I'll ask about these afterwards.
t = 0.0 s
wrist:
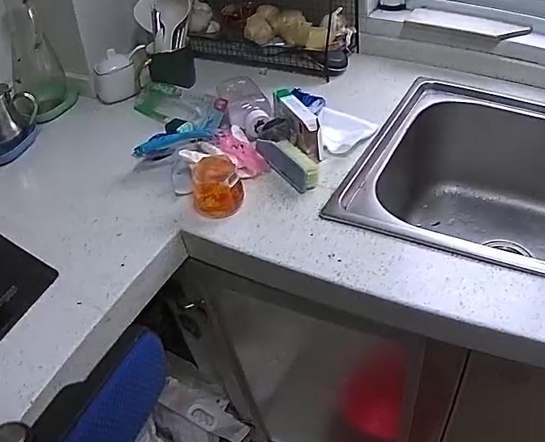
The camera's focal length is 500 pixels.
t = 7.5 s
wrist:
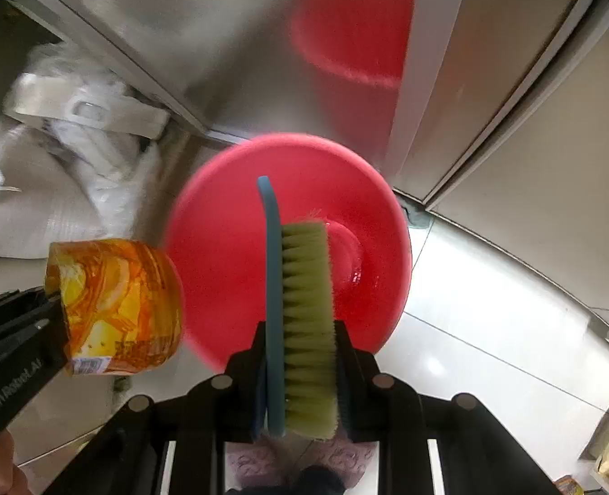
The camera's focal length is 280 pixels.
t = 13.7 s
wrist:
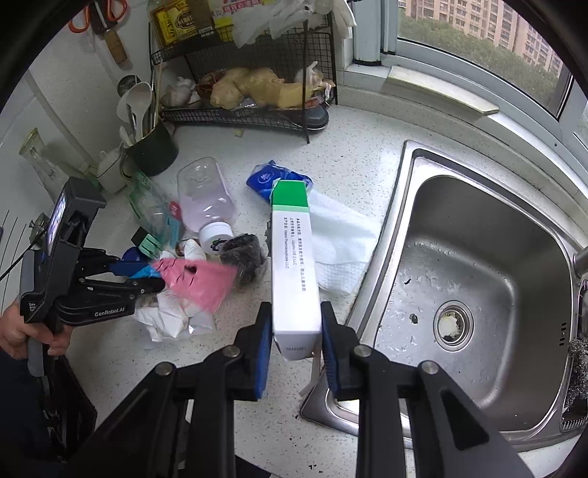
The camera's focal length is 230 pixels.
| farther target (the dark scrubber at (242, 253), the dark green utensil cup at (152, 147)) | the dark green utensil cup |
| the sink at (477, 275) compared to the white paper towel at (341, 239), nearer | the white paper towel |
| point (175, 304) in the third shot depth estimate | 20.2 cm |
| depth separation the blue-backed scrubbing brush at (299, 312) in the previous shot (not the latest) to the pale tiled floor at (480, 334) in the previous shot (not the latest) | 26.0 cm |
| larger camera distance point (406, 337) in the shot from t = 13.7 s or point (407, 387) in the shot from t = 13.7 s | point (406, 337) in the shot from t = 13.7 s |
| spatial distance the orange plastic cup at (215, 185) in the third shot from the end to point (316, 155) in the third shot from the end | 16.1 cm |
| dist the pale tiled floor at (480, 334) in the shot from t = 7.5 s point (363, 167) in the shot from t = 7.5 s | 35.4 cm |
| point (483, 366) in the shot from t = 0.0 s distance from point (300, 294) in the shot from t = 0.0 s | 22.5 cm |
